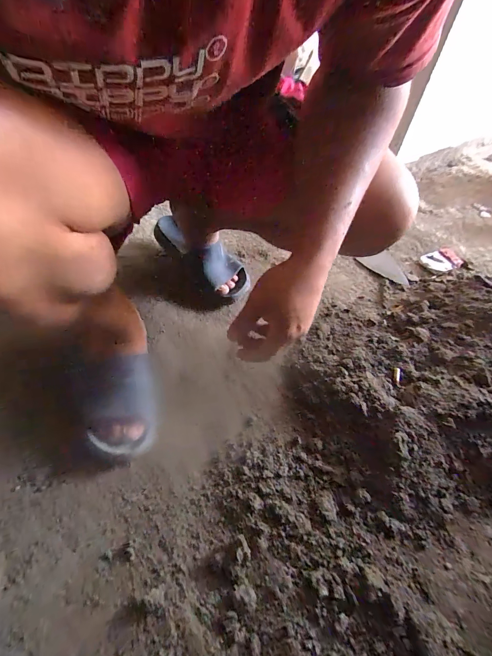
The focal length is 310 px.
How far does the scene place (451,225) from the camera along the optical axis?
94.9 centimetres

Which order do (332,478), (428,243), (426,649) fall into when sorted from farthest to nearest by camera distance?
(428,243) → (332,478) → (426,649)

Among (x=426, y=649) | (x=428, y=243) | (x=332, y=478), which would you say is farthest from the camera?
(x=428, y=243)

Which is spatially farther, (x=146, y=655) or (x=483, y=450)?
(x=483, y=450)

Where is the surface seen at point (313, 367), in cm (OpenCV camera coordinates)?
(12.6, 7.4, 57.8)

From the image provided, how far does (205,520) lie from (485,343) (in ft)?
1.870

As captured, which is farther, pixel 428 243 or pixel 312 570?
pixel 428 243

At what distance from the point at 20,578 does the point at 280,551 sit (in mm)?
329

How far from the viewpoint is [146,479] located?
1.531ft

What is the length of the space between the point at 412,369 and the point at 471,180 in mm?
960

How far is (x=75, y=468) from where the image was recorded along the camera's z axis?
46.6cm

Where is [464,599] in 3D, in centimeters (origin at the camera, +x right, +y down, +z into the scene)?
(28.5, 35.4, 40.4)

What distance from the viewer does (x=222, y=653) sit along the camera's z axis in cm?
35.7

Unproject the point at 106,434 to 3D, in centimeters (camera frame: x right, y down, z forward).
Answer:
(-21.3, 16.2, 47.4)

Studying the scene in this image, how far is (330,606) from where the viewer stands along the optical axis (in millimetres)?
379

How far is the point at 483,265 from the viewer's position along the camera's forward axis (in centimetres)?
81.8

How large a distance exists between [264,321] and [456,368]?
40.6cm

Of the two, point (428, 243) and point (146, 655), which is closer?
point (146, 655)

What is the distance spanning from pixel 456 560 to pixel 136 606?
42.9 centimetres

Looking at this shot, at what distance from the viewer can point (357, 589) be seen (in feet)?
1.271

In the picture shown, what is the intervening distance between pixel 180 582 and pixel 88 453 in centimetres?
22.2

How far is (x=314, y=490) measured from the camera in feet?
1.523

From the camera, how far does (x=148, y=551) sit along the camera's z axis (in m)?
0.416
